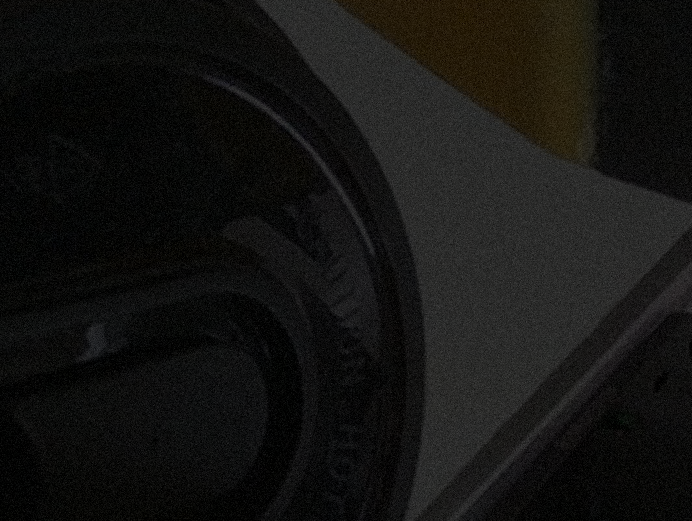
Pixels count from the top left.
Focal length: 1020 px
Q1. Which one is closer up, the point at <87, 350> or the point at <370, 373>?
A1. point at <87, 350>

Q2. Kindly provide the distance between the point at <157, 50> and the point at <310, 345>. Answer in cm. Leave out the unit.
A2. 3.1

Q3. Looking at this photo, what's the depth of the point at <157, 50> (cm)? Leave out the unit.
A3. 8.3

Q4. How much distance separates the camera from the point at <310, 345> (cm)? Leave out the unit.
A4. 9.8

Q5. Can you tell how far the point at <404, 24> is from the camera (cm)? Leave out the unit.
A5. 10.0

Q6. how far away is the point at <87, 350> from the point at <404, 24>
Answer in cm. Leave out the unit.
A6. 4.5

